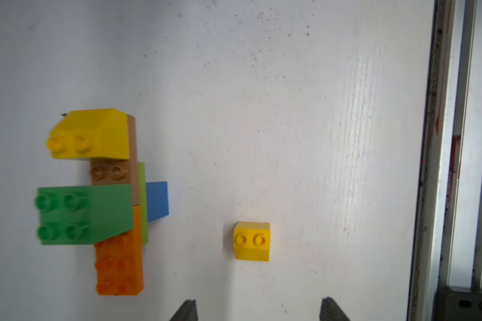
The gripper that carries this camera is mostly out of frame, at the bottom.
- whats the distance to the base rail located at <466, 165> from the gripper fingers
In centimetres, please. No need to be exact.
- 23 centimetres
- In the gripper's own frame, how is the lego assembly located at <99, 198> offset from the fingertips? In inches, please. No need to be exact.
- left 4 inches; up 1 inch; forward 2 inches
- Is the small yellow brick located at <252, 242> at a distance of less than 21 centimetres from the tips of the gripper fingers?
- yep
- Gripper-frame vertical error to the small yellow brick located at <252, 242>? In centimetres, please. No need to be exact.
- down 3 centimetres
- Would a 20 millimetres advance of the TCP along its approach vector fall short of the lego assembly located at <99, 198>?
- yep
